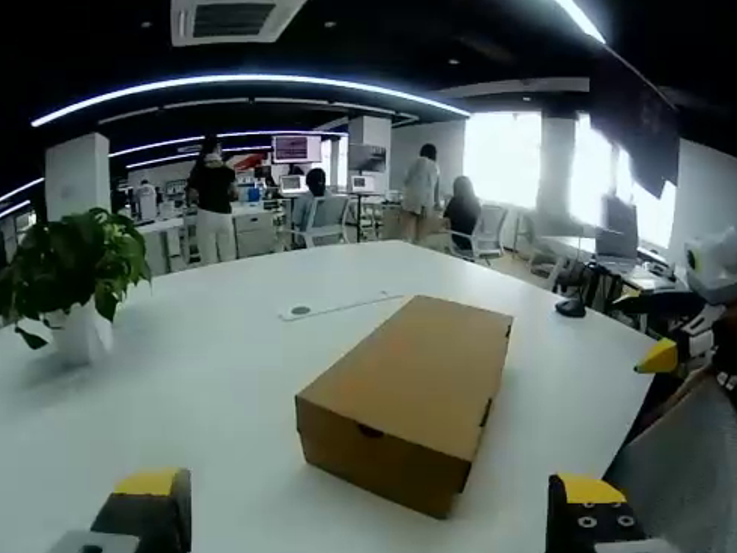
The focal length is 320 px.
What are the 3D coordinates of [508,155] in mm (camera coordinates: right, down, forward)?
(2136, -1952, 4362)

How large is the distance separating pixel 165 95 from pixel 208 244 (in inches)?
116.17

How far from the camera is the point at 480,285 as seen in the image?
0.852 metres

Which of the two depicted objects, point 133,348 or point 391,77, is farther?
point 391,77

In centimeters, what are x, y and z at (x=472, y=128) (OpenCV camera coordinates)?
(171.0, -255.5, 476.0)

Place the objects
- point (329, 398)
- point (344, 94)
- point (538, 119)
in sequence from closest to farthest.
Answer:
point (329, 398) → point (538, 119) → point (344, 94)

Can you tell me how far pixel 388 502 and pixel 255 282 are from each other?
0.720m

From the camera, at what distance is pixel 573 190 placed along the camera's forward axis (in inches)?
144.10

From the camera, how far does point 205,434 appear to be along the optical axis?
0.306 m

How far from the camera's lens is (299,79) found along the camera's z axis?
3545 millimetres

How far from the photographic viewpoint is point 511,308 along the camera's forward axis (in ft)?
2.308

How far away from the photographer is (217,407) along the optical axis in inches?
14.02

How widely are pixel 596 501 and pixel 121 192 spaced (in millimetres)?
6654

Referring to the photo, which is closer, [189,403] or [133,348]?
[189,403]

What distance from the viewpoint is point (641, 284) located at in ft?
2.271

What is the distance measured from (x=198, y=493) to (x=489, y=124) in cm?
553.6

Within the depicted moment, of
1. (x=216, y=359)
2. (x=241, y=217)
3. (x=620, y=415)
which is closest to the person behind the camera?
(x=620, y=415)

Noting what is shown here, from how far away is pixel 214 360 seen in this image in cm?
46.4

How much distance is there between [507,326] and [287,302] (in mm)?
486

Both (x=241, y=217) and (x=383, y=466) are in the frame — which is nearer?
(x=383, y=466)

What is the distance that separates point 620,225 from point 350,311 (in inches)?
39.14

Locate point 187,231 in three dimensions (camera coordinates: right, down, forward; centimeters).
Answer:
(-168.9, -48.6, 263.3)

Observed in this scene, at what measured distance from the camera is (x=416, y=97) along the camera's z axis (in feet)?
14.078
